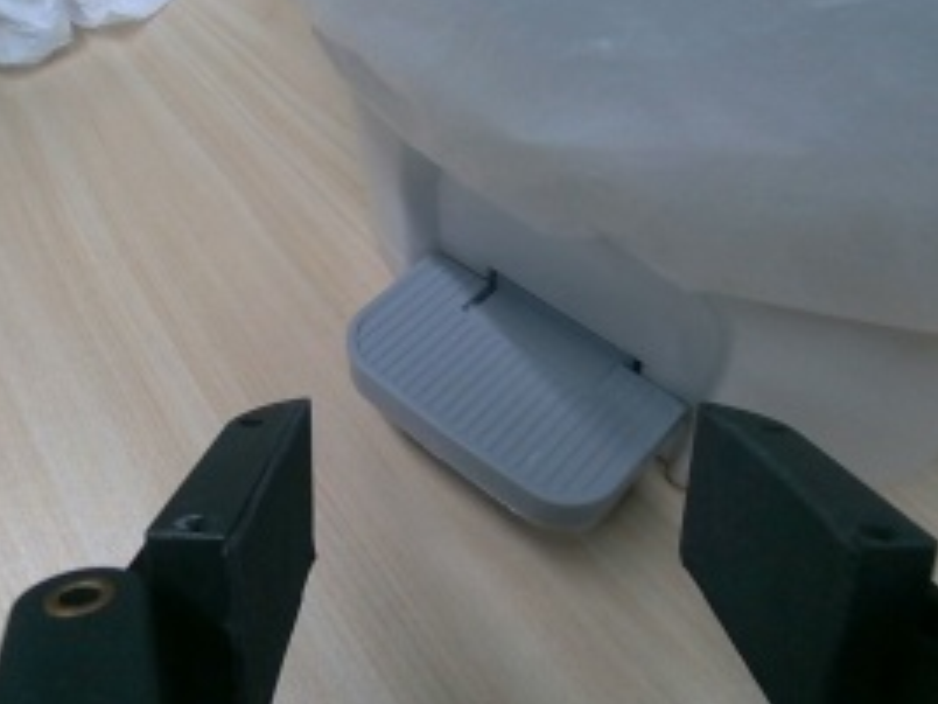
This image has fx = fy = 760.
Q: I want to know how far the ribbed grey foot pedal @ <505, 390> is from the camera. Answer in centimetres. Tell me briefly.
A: The ribbed grey foot pedal @ <505, 390> has a depth from the camera of 16 cm.
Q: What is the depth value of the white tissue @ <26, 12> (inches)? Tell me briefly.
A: The camera sees the white tissue @ <26, 12> at a depth of 10 in.
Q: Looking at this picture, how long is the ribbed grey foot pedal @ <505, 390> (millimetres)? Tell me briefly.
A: Tip to tip, the ribbed grey foot pedal @ <505, 390> measures about 67 mm.
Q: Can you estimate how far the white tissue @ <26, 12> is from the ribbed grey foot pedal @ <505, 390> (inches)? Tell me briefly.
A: Going straight from the ribbed grey foot pedal @ <505, 390> to the white tissue @ <26, 12> covers 9 in.
